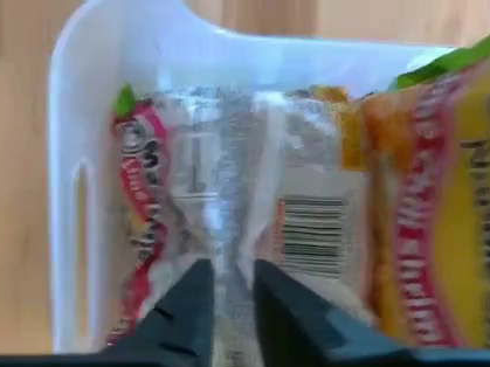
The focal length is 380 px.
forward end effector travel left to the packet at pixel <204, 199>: 3 centimeters
